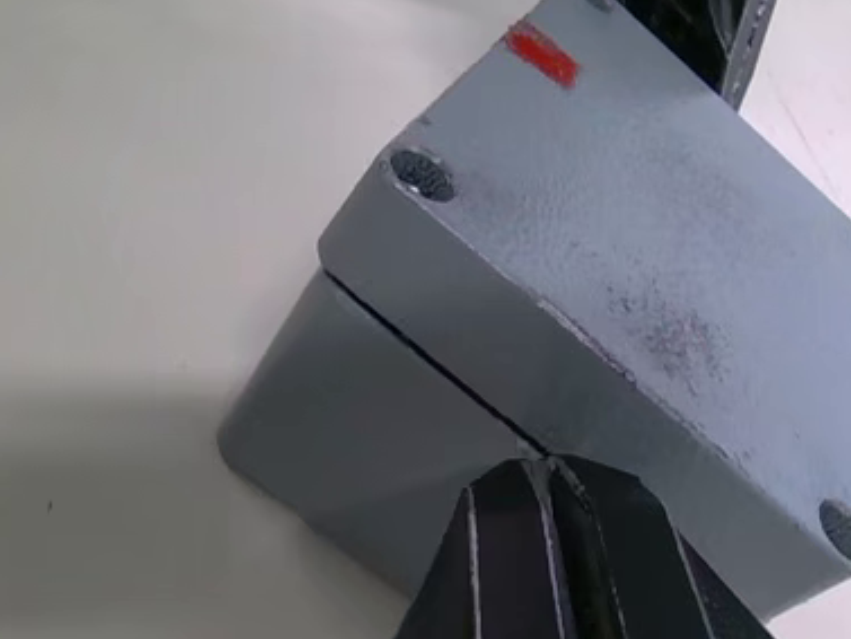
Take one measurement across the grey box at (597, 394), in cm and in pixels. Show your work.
Physical size ≈ 7.1 cm
Edge pixels: (364, 178), (811, 593)
Size in the image = sqrt((811 - 364)^2 + (593 - 178)^2) = 610 px
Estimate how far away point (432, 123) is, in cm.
10.2
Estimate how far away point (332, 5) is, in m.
0.20
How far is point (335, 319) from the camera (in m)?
0.11
